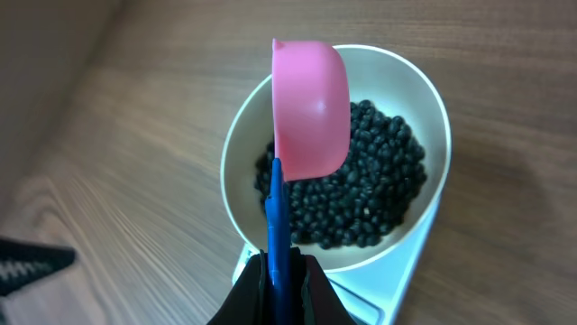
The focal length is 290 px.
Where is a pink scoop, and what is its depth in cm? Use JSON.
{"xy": [311, 108], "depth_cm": 12.3}
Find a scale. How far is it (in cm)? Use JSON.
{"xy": [370, 287], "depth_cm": 23.3}
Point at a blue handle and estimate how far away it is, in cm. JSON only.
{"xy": [277, 199], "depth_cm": 8.9}
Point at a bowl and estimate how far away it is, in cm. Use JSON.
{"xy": [388, 81], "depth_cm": 22.2}
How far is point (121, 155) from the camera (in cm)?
50.8
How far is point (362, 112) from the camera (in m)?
0.253
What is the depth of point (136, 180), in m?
0.465
